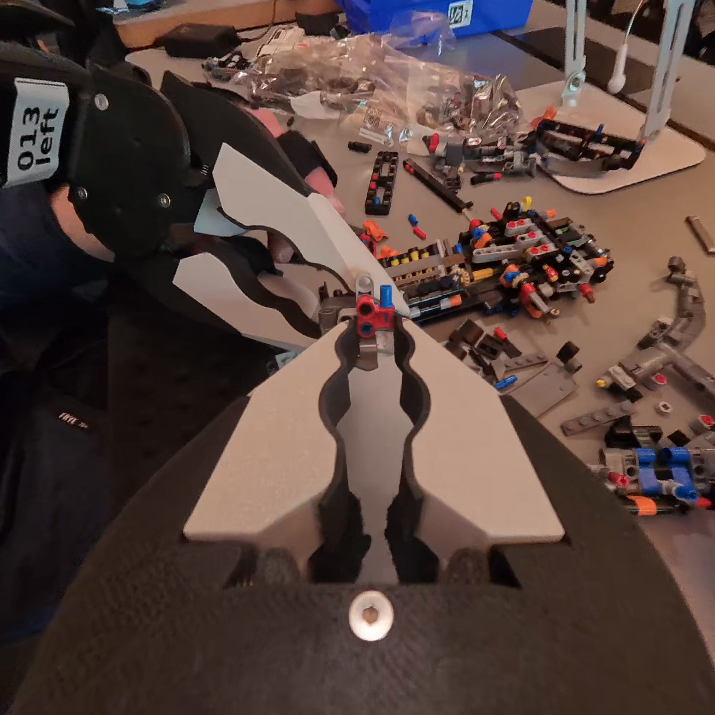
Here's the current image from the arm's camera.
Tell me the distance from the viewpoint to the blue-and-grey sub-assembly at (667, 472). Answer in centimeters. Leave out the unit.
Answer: 18.5
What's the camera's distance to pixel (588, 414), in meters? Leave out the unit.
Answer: 0.218
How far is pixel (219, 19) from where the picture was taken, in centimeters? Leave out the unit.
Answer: 68.5
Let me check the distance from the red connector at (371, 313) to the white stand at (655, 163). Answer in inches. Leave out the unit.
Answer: 16.3
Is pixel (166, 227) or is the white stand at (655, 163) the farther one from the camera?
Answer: white stand at (655, 163)
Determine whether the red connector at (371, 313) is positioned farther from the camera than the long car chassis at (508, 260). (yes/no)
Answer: no
